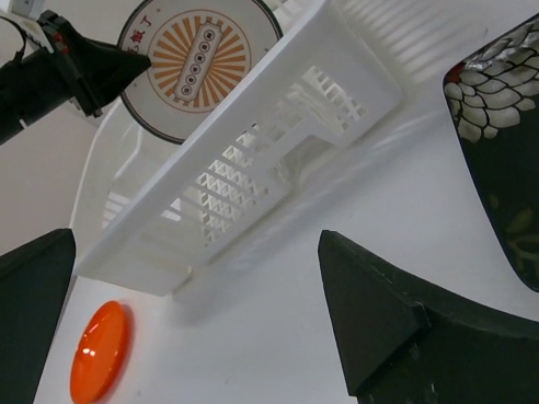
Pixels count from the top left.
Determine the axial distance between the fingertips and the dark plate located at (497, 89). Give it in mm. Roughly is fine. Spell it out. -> One hundred sixty-nine millimetres.
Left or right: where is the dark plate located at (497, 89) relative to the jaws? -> Right.
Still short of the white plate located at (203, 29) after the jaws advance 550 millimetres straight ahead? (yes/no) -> No.
